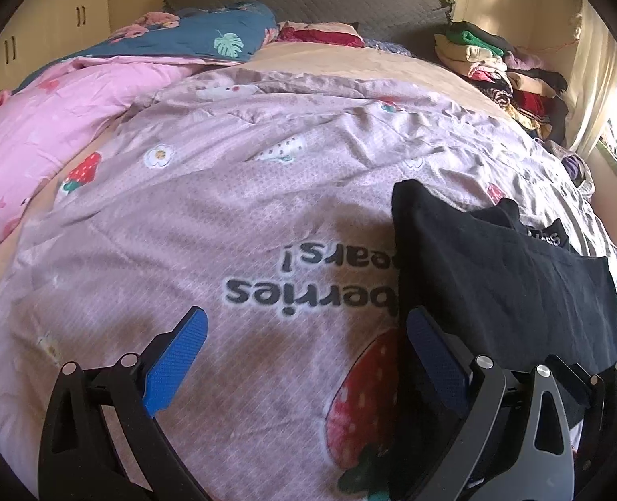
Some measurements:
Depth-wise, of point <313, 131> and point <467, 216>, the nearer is point <467, 216>.
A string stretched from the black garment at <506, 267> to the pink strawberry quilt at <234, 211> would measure 239 millimetres.
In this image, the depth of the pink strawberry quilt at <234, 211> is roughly 187 millimetres.
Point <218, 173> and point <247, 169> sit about 27 millimetres from each other.
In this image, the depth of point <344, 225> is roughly 190 millimetres.
